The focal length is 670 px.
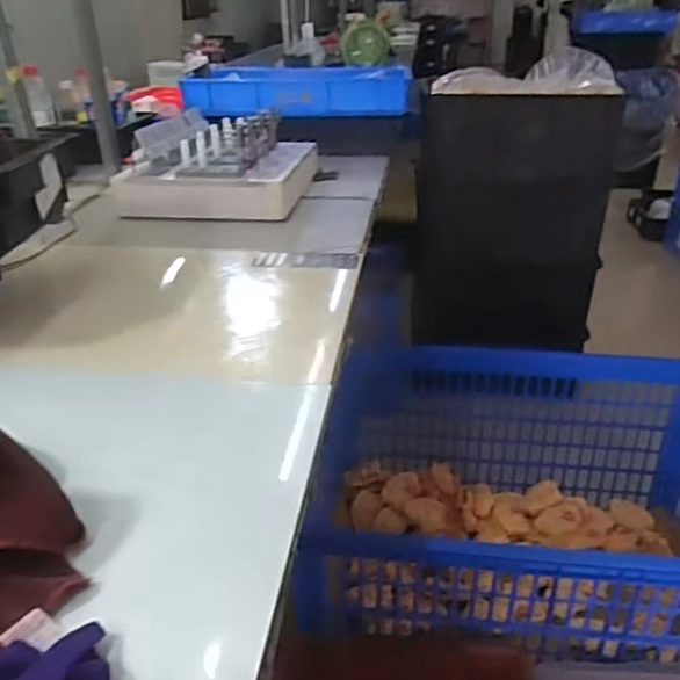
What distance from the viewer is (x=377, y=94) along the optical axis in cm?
164.4

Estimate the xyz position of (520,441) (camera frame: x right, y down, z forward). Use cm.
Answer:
(41.3, 23.2, 153.8)

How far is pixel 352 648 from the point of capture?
1068mm

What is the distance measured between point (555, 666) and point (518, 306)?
0.999m

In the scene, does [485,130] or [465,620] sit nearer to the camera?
[465,620]

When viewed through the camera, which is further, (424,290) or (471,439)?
(424,290)

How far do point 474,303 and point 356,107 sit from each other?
604 millimetres

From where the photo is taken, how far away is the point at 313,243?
117.3cm

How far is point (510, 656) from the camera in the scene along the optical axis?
3.474 ft

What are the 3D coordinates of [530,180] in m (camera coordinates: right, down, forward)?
(0.488, -0.408, 1.718)

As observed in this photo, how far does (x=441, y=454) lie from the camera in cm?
154.7

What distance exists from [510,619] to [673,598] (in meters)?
0.246

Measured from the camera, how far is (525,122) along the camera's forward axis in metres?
1.646

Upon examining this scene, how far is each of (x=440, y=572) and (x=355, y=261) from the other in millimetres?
503

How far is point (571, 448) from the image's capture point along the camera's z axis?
1527mm

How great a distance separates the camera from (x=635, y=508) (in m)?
1.544

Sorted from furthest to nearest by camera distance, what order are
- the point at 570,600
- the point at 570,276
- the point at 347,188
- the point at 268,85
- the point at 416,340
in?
the point at 416,340 > the point at 570,276 > the point at 268,85 > the point at 347,188 > the point at 570,600

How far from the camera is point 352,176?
1.499 m

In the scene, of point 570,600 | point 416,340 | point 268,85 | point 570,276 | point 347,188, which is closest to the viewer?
point 570,600

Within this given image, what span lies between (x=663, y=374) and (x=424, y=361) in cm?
50.6

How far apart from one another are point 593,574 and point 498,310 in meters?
0.971

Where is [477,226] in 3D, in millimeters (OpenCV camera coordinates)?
(361, -297, 1761)
